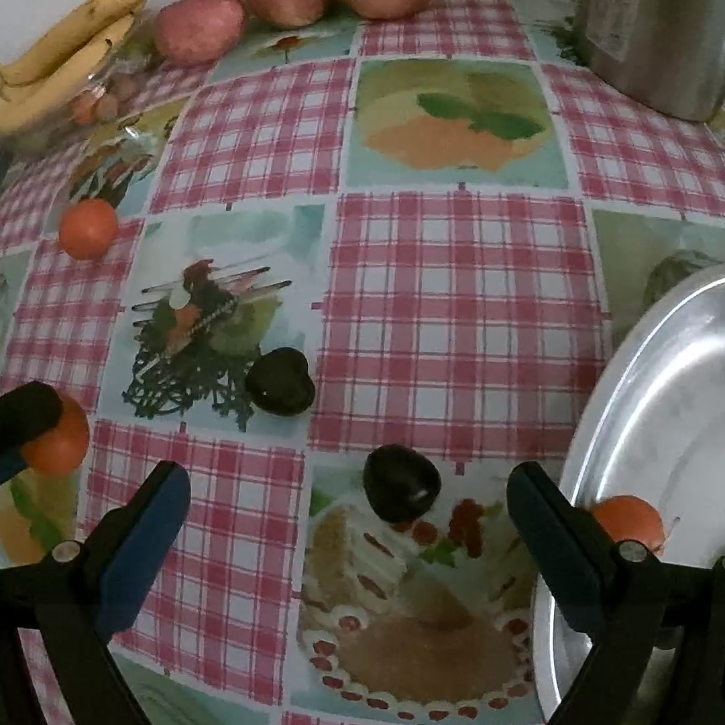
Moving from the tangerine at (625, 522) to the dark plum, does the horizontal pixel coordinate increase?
no
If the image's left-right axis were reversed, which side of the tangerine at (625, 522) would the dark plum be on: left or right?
right
